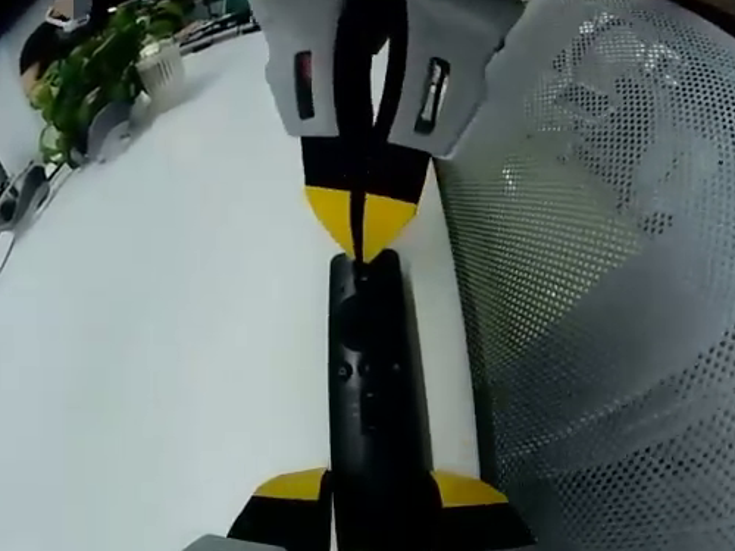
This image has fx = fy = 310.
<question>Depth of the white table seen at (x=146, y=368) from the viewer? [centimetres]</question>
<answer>Around 15.0 cm.</answer>
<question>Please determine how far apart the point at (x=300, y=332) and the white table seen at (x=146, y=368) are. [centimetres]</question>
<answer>Around 10.5 cm.</answer>
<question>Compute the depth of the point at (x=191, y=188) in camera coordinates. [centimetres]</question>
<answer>Around 24.7 cm.</answer>
